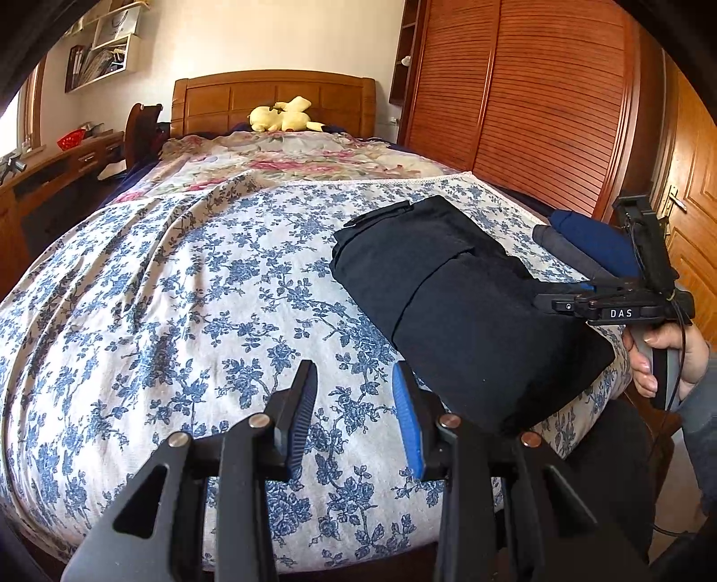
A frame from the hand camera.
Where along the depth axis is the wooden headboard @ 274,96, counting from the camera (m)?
1.427m

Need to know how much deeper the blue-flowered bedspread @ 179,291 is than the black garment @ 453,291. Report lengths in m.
0.082m

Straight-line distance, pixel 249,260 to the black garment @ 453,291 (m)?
0.296m

